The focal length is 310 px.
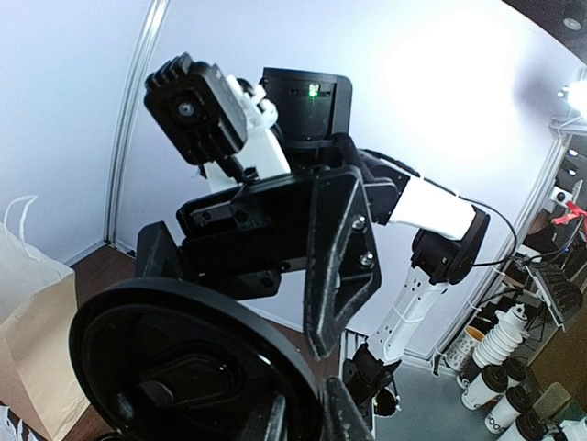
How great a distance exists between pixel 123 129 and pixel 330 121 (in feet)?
2.286

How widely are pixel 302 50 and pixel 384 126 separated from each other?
24.8cm

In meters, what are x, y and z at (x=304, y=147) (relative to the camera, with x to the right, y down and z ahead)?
(0.002, -0.060, 0.221)

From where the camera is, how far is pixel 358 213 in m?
0.139

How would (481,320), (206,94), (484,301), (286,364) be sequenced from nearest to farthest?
(286,364)
(206,94)
(484,301)
(481,320)

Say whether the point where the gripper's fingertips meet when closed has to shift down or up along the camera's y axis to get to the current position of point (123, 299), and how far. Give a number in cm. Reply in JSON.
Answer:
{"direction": "up", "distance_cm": 3.3}

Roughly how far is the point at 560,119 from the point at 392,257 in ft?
1.800

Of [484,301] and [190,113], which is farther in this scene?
[484,301]

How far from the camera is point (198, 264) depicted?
0.621ft

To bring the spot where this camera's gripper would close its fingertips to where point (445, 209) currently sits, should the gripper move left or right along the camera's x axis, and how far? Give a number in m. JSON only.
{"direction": "right", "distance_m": 0.174}

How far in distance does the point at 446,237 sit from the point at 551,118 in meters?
0.492

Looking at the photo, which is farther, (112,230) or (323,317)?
(112,230)

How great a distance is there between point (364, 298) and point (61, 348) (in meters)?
0.365

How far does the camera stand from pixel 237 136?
0.458 ft

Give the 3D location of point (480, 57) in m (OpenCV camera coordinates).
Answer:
(0.399, -0.385, 0.538)

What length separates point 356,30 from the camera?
1.865 ft

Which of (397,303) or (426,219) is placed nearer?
(426,219)

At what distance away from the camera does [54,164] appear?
20.02 inches

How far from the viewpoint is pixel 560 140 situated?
0.541 metres

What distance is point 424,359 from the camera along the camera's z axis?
78.0 cm

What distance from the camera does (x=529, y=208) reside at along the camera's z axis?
0.620 meters

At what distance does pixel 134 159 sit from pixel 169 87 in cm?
74.4

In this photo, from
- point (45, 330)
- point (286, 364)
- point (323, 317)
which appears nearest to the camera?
point (286, 364)

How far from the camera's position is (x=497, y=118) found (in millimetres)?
577

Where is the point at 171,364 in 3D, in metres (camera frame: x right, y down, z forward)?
(-0.043, 0.044, 0.089)

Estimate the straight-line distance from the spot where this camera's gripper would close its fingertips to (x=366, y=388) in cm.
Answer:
55.1

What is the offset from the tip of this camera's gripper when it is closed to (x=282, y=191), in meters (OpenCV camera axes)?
(-0.011, -0.072, 0.062)
